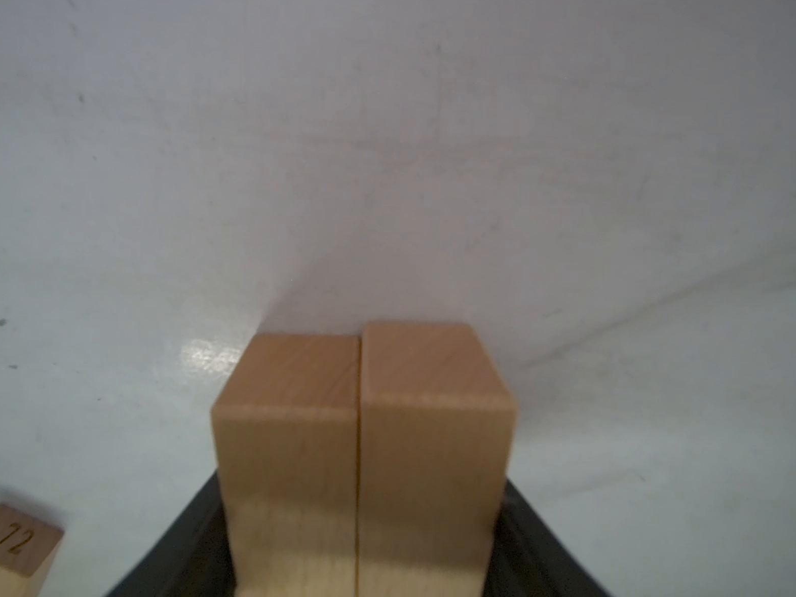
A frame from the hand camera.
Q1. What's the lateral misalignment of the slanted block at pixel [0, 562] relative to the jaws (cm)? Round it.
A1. 12 centimeters to the left

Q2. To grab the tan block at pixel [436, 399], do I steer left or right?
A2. right

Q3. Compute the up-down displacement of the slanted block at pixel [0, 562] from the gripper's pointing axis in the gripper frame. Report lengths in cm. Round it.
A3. 4 centimeters down

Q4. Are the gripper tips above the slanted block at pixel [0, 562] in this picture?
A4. yes

